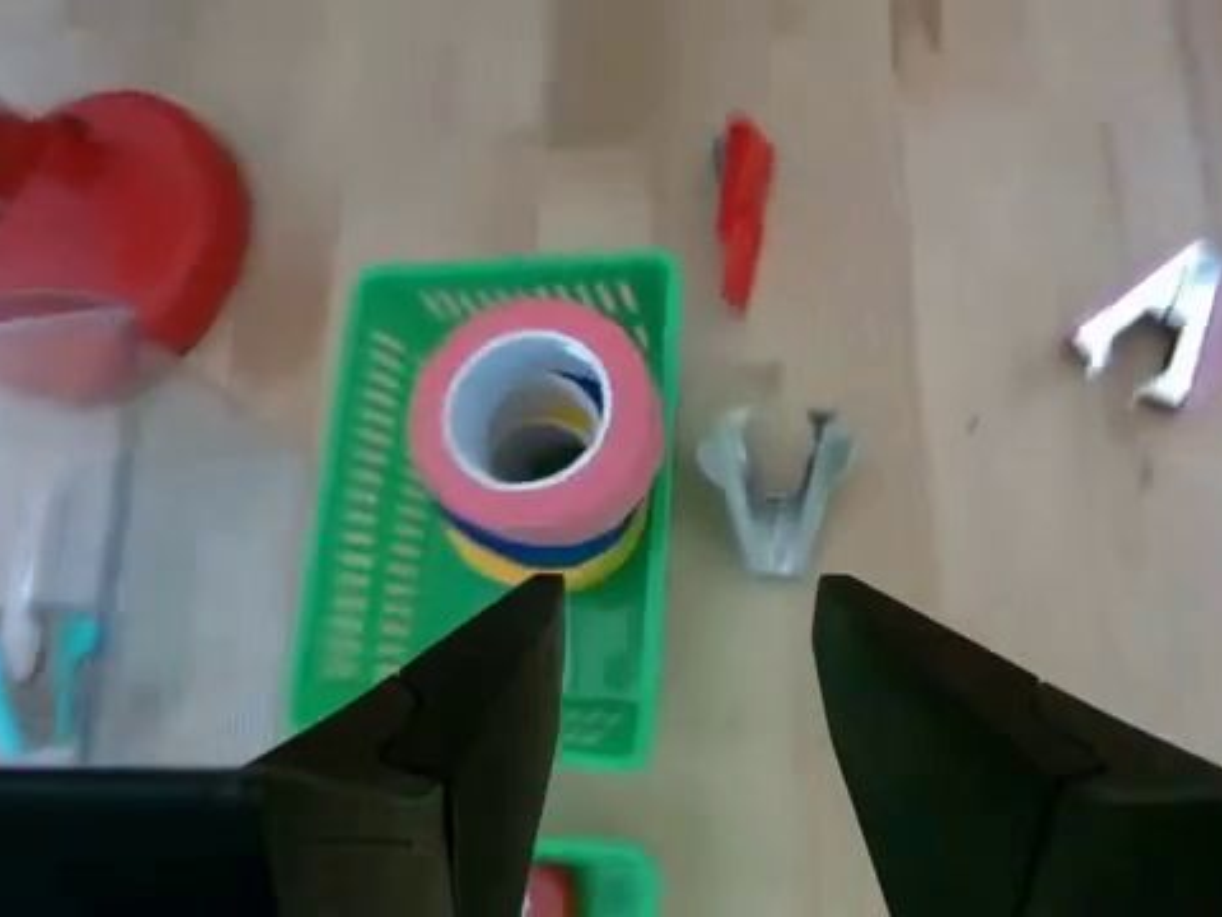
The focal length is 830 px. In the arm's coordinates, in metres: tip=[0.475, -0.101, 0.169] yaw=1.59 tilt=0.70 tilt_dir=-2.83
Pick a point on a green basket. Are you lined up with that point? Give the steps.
Green basket: at (390, 587)
Going straight down, the gripper lands at: (768, 689)
Error right in the image ≈ -0.126 m
Error up in the image ≈ 0.034 m
Image right, in the arm's axes = (cos(yaw), sin(yaw)) = (cos(1.59), sin(1.59)) = (-0.019, 1.000)
Image up, in the arm's axes = (-sin(yaw), cos(yaw)) = (-1.000, -0.019)
Move = error right * image right + error up * image up = -0.126 * (-0.019, 1.000) + 0.034 * (-1.000, -0.019) = (-0.032, -0.127) m
Target = tip + move = (0.475, -0.101) + (-0.032, -0.127) = (0.443, -0.228) m
Distance to move = sqrt((-0.032)^2 + (-0.127)^2) = 0.131 m
Lined up (within 0.02 m)? 0.131 >= 0.02, so no
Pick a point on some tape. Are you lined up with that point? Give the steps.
Tape: at (543, 492)
Going straight down, the gripper lands at: (768, 689)
Error right in the image ≈ -0.045 m
Error up in the image ≈ 0.041 m
Image right, in the arm's axes = (cos(yaw), sin(yaw)) = (cos(1.59), sin(1.59)) = (-0.019, 1.000)
Image up, in the arm's axes = (-sin(yaw), cos(yaw)) = (-1.000, -0.019)
Move = error right * image right + error up * image up = -0.045 * (-0.019, 1.000) + 0.041 * (-1.000, -0.019) = (-0.040, -0.046) m
Target = tip + move = (0.475, -0.101) + (-0.040, -0.046) = (0.435, -0.147) m
Distance to move = sqrt((-0.040)^2 + (-0.046)^2) = 0.061 m
Lined up (within 0.02 m)? 0.061 >= 0.02, so no
